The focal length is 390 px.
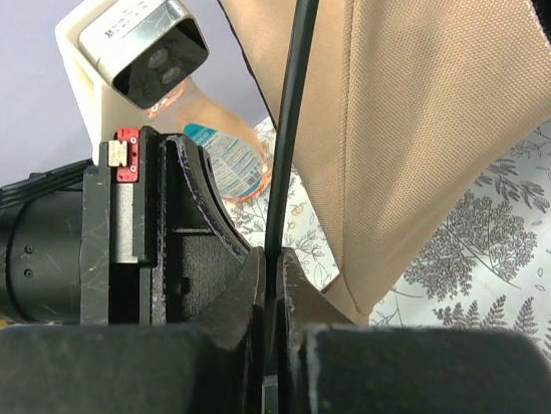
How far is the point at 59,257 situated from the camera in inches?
5.73

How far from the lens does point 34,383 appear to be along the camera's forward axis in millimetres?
31

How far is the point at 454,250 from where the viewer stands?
33.4 centimetres

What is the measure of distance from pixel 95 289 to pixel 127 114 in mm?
71

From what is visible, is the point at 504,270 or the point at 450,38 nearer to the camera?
the point at 450,38

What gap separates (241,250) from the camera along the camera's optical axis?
0.152 m

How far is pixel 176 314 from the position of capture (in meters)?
0.149

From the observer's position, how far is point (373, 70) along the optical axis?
128mm

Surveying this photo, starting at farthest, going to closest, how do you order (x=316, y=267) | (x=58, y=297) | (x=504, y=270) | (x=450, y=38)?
1. (x=316, y=267)
2. (x=504, y=270)
3. (x=58, y=297)
4. (x=450, y=38)

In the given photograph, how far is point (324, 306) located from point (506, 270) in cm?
28.0

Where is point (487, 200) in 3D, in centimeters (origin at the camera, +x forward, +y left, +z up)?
(34.2, -18.5, 0.6)

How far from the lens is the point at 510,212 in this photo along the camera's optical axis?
328 millimetres

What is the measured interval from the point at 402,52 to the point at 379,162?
0.120 feet

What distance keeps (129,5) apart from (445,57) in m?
0.118

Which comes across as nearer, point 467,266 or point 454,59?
point 454,59

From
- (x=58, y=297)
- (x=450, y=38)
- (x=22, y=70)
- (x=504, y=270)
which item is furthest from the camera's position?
(x=22, y=70)

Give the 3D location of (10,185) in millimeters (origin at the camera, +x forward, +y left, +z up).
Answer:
(163, 111, 9)

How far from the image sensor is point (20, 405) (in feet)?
0.097

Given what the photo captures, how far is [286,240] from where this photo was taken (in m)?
0.420

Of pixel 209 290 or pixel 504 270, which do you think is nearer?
pixel 209 290

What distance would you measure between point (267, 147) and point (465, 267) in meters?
0.278

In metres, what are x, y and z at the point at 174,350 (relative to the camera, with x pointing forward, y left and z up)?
(0.032, 0.008, -0.012)

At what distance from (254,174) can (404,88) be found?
32.8cm
